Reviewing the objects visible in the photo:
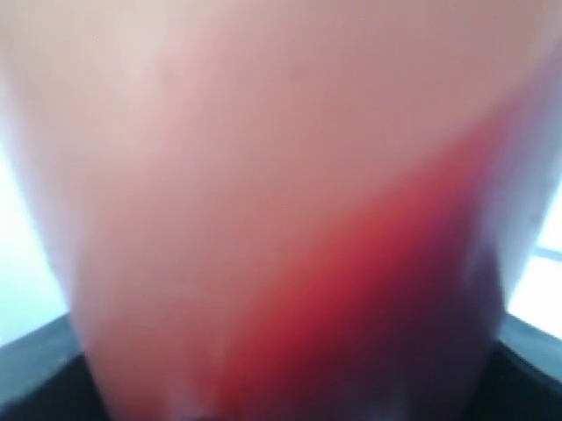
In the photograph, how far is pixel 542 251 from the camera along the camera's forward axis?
288mm

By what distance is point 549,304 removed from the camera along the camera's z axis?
277 mm

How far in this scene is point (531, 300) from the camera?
0.286 meters
